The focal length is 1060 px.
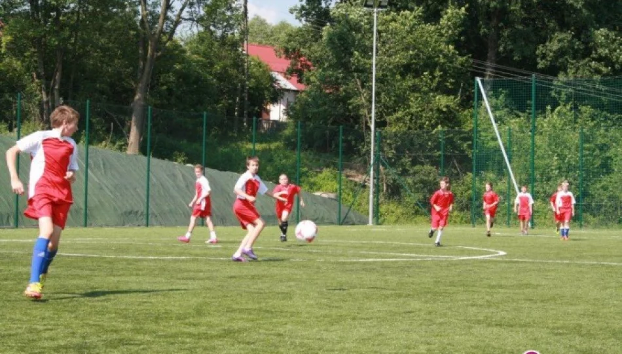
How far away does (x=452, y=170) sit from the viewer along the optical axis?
43.4 metres

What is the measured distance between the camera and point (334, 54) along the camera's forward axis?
2068 inches

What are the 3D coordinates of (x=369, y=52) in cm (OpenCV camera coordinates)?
(290, -613, 5244)

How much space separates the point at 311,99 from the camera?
54.0 metres

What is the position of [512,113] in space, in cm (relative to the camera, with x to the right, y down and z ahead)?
(820, -260, 4319)

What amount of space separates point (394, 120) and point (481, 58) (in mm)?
10055

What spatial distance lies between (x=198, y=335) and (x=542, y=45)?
49973 mm

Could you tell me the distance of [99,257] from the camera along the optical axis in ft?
51.2

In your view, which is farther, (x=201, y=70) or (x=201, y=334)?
(x=201, y=70)

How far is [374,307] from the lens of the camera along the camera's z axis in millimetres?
9508

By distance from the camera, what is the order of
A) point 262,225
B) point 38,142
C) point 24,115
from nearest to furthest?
1. point 38,142
2. point 262,225
3. point 24,115

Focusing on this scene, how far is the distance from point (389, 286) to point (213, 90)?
48.8m

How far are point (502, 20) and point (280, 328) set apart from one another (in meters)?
51.2

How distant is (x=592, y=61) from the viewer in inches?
2116

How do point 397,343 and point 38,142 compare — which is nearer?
point 397,343

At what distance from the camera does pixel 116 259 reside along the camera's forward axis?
15219mm

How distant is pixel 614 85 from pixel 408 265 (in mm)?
30618

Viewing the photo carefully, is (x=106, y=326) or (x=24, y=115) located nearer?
(x=106, y=326)

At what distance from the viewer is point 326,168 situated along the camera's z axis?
43188 millimetres

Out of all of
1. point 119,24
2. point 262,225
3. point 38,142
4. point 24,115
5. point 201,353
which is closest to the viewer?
point 201,353

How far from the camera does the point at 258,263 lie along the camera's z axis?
597 inches

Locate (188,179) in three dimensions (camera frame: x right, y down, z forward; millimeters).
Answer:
(-4430, 83, 38281)

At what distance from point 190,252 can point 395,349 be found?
1134 cm
